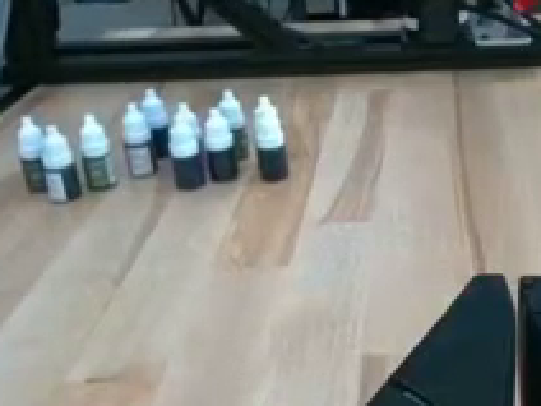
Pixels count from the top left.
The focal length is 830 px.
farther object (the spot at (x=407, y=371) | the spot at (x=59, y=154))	The spot at (x=59, y=154)
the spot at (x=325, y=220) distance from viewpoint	19.6 inches
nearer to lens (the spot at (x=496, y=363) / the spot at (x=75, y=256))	The spot at (x=496, y=363)
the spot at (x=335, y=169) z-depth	22.2 inches
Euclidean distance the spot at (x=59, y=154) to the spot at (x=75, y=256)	3.4 inches
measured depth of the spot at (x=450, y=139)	23.2 inches
